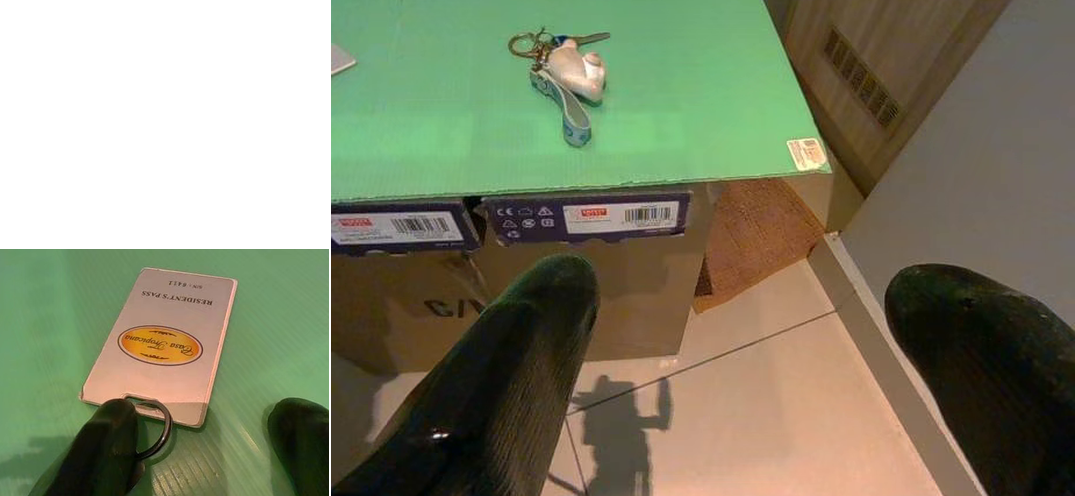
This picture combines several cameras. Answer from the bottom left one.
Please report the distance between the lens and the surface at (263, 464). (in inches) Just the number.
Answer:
3.7
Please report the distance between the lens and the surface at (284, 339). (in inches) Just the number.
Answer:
4.8
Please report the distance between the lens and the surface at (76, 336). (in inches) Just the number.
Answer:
5.6
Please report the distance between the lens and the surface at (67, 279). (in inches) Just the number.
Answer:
6.6
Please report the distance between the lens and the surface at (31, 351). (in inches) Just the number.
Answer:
5.6
